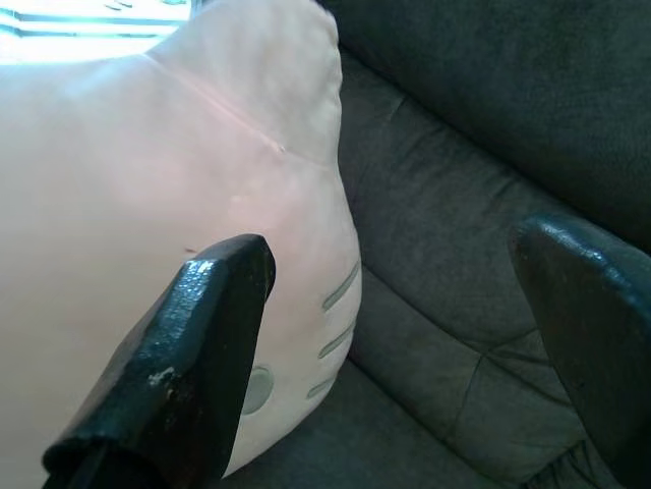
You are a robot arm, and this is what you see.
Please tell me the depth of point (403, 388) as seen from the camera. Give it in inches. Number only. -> 20.0
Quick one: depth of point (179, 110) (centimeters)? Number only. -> 22.8
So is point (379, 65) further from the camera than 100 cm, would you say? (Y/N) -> N
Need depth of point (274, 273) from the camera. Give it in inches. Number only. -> 4.2
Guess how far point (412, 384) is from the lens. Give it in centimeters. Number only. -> 50.2
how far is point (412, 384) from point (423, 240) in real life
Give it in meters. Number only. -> 0.179
